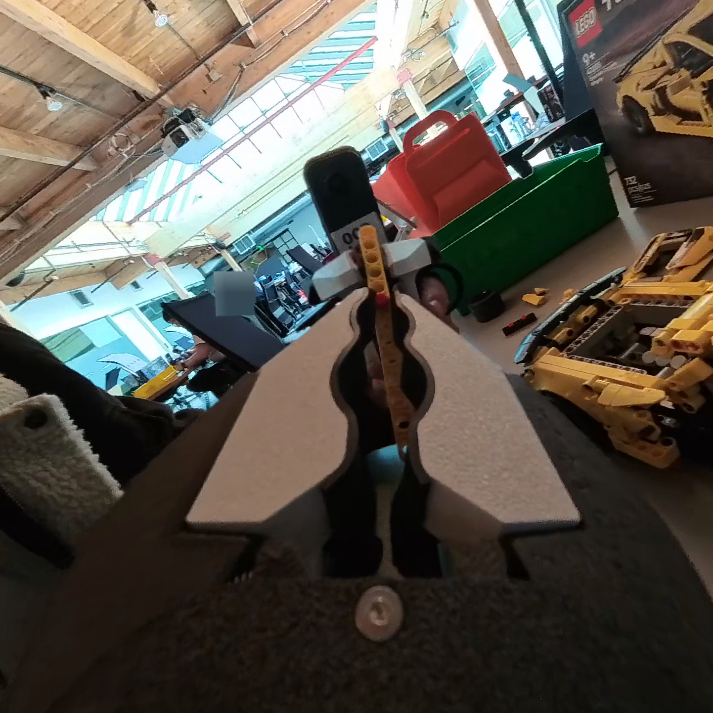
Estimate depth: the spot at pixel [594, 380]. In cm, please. The depth is 21.2cm.
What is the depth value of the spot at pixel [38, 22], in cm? 286.4cm, roughly.
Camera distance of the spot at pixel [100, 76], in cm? Maybe 391.5cm.
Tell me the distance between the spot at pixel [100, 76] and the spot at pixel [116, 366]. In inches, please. My estimate is 117.5in.
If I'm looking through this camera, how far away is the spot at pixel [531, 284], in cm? About 52.3cm from the camera.
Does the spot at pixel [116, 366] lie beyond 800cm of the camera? no
